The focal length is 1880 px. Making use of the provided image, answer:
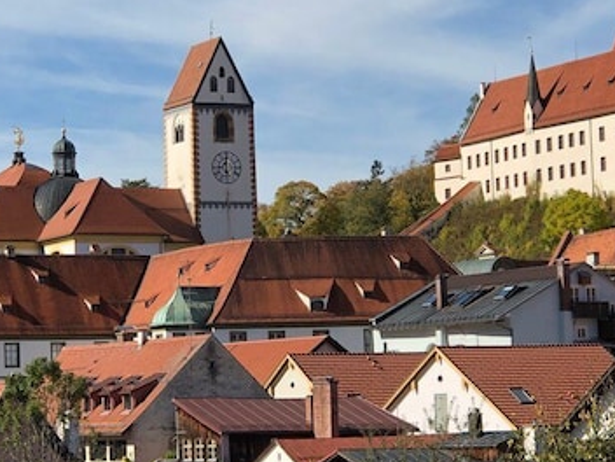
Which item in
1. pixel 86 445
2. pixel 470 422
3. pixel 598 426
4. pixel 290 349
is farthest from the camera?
pixel 290 349

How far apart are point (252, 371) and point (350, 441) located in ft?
68.3

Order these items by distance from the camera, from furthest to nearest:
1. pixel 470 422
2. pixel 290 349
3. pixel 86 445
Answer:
pixel 290 349 → pixel 86 445 → pixel 470 422

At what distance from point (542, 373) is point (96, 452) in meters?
15.0

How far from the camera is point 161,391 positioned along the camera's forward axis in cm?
5724

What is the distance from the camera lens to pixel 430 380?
5270 centimetres

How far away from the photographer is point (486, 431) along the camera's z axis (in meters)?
48.7

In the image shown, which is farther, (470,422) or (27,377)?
(27,377)

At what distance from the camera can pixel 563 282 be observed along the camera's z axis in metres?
73.9

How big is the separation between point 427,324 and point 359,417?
2779 cm

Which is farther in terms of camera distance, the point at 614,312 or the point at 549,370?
the point at 614,312

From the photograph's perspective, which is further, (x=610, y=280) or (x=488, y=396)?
(x=610, y=280)

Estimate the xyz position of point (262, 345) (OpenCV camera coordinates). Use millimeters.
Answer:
(-1653, 4245, 69557)

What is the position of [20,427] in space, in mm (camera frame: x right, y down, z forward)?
(-6750, 4618, 43935)

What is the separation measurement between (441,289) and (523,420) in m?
32.2

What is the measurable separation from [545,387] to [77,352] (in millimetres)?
28915

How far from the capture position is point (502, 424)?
160 feet

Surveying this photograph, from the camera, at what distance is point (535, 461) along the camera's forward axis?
28.8m

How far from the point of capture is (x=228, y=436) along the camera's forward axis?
51513 millimetres

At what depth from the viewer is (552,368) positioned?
51.6 metres

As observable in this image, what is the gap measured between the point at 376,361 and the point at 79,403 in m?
9.78

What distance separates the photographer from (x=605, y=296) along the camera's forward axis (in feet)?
249

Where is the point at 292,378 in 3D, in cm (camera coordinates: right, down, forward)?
(-49, 483, 6133)
